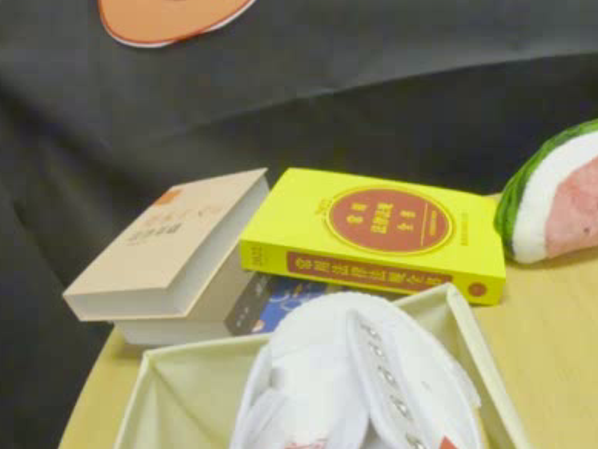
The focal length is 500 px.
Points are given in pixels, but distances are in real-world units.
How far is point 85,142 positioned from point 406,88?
20.87 inches

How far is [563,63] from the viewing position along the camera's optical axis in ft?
2.043

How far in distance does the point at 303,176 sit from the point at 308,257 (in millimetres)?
148

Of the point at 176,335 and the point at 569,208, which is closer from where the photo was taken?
the point at 569,208

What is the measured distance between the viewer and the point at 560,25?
601 mm

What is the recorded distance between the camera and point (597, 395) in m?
0.304

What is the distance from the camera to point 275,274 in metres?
0.522

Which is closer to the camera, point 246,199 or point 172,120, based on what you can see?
point 246,199

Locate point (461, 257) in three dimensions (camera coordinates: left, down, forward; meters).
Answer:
(-0.154, 0.036, 0.452)

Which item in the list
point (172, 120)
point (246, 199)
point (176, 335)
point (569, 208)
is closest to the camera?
point (569, 208)

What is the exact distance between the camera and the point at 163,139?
29.66 inches

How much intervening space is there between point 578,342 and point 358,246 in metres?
0.224

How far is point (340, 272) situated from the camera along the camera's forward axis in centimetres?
46.4

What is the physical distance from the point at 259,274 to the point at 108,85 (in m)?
0.472

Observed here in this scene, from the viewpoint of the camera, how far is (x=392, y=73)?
67.1 centimetres

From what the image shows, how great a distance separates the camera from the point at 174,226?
0.576 m

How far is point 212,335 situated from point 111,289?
12.1 cm

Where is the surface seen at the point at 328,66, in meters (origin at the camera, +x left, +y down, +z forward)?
(-0.026, -0.256, 0.681)

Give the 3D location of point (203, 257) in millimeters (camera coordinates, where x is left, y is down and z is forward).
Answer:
(100, 36, 503)

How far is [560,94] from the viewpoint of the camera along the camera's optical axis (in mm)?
643

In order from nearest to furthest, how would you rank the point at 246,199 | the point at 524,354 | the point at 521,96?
1. the point at 524,354
2. the point at 246,199
3. the point at 521,96

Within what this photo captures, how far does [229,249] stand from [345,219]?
12.7 cm
